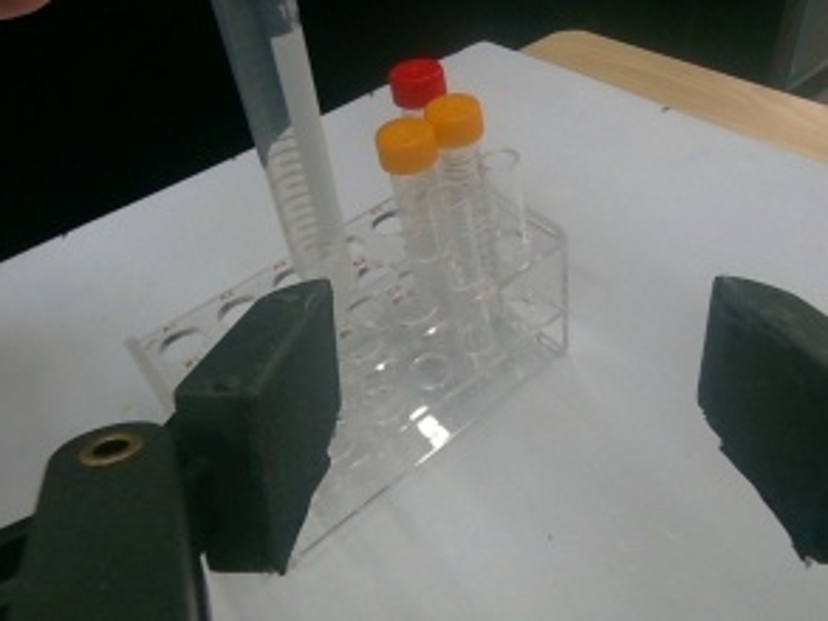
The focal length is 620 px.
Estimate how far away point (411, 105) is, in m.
0.229
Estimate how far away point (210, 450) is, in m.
0.071
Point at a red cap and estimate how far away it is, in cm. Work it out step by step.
Location: (416, 77)
Edges: (391, 84), (445, 84)
Apparent size = 445 - 391 = 54 px
Physical size ≈ 2.0 cm
Depth = focal length · physical size / apparent size = 620 · 2.0 / 54 = 23.0 cm
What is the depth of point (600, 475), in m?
0.246
